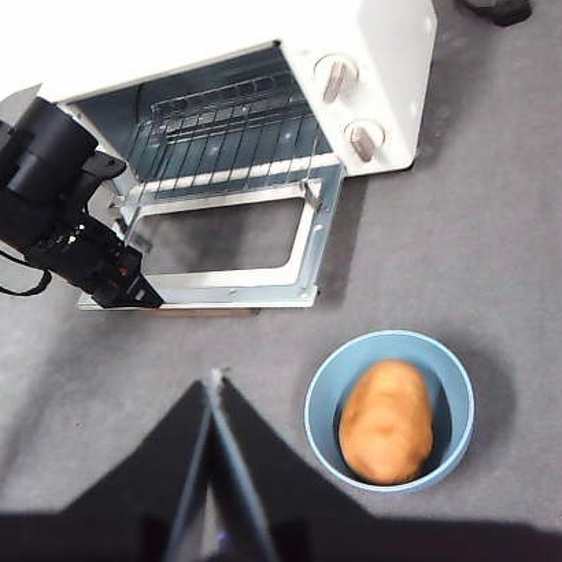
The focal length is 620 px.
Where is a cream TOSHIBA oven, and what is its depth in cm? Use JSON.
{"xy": [250, 78], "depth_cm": 73.3}
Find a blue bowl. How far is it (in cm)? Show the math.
Pixel: (450, 392)
Edge pixels: (304, 411), (473, 411)
Span in the image = 473 - 304 = 169 px
Real span ≈ 11.9 cm
Distance = focal length * real span / span in the image = 620 * 11.9 / 169 = 43.7 cm
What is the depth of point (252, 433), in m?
0.103
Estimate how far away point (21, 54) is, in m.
1.100
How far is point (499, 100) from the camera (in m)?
0.618
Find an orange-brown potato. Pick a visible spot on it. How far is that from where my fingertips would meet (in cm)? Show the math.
Where the fingertips would meet: at (216, 394), depth ≈ 13.4 cm
Orange-brown potato: at (387, 440), depth ≈ 42.3 cm
Ahead = object depth - fingertip depth = 42.3 - 13.4 = 28.9 cm
Right of the fingertips ≈ 11.7 cm
Down from the fingertips ≈ 8.8 cm
Straight-line distance = sqrt(ahead^2 + right^2 + down^2) = sqrt(28.9^2 + 11.7^2 + 8.8^2) = 32.4 cm
